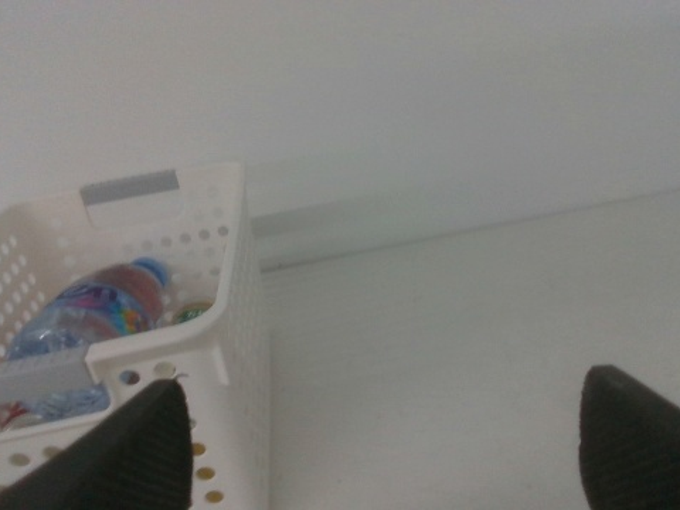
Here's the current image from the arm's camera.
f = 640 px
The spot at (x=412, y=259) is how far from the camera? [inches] 24 in.
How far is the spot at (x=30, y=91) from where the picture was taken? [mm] 550 mm.
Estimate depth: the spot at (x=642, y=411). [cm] 10 cm.
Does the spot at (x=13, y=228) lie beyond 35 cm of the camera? Yes.
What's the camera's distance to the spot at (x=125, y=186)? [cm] 49 cm.
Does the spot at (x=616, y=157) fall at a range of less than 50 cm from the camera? No.
